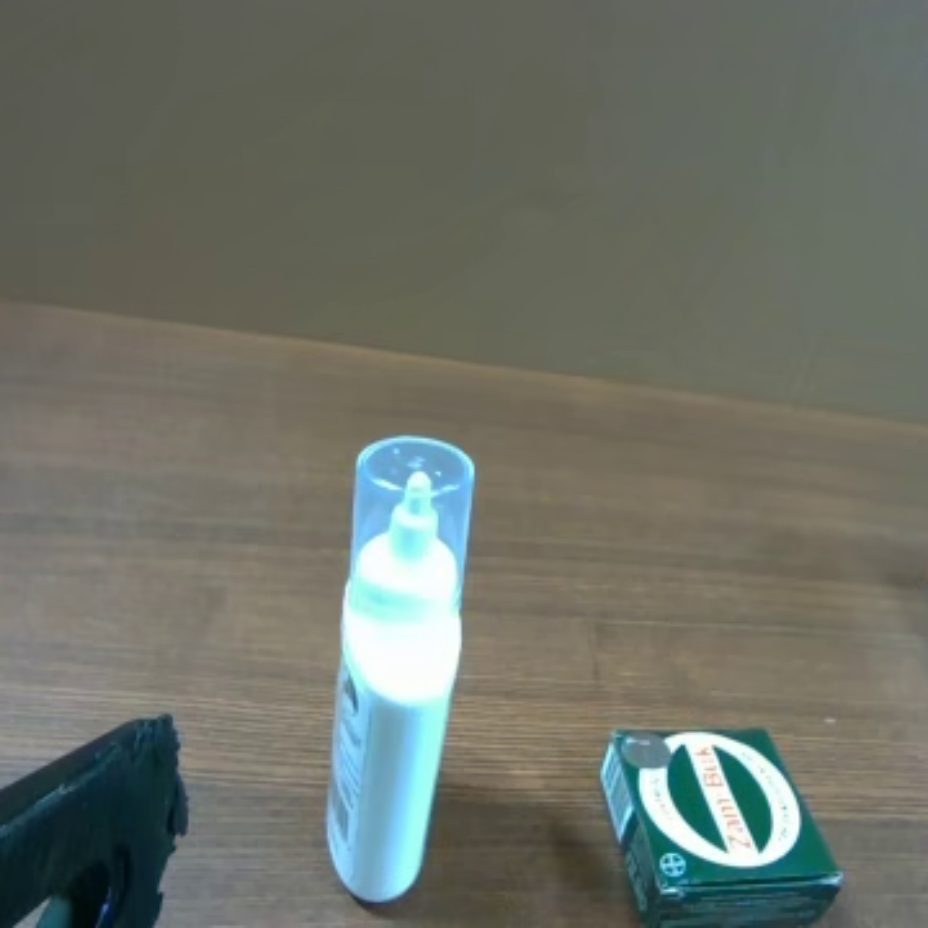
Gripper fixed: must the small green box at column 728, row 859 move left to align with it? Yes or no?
yes

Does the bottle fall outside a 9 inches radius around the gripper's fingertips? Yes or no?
no

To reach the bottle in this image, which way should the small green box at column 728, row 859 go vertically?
up

